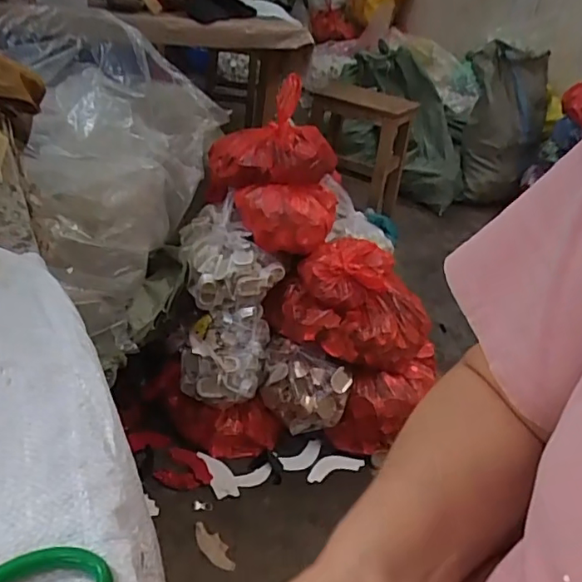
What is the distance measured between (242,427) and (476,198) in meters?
1.881

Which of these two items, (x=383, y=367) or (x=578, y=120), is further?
(x=578, y=120)

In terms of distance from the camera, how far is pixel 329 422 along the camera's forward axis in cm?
116.5

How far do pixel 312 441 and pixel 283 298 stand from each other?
13.03 inches

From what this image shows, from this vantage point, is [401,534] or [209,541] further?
[209,541]

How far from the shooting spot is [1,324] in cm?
37.7

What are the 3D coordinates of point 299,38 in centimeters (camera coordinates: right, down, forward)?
(2.5, -73.6, 159.6)

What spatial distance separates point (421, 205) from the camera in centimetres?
251.2

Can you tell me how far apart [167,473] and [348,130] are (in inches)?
82.87

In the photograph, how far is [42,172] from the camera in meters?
0.958

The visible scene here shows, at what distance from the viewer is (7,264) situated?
424 millimetres

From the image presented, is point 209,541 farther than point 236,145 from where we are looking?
No

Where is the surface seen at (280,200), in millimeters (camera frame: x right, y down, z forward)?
(-21, -184, 1115)

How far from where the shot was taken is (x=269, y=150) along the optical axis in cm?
116.6

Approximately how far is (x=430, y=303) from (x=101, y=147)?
1283 millimetres

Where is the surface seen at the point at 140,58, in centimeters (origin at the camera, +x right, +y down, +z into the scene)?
(-28.8, -44.6, 105.0)

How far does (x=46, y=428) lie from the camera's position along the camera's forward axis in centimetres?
31.8

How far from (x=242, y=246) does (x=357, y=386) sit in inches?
15.19

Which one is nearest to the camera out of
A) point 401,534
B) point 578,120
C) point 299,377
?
point 401,534

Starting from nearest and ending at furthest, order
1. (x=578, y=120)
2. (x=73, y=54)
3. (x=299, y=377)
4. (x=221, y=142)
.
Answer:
(x=73, y=54), (x=299, y=377), (x=221, y=142), (x=578, y=120)

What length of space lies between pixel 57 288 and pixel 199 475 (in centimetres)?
80.1

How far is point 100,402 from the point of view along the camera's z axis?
33.8 centimetres

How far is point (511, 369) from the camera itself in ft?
0.932
